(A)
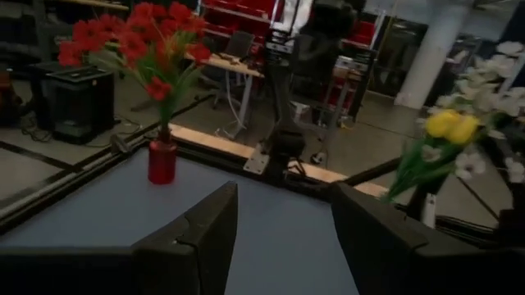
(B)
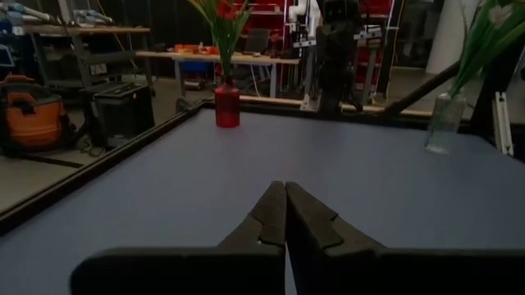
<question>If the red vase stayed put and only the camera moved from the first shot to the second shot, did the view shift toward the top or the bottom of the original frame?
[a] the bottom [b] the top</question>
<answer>a</answer>
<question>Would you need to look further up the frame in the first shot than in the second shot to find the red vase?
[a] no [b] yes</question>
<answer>a</answer>
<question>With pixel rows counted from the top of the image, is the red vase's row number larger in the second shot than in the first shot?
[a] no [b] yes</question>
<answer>a</answer>
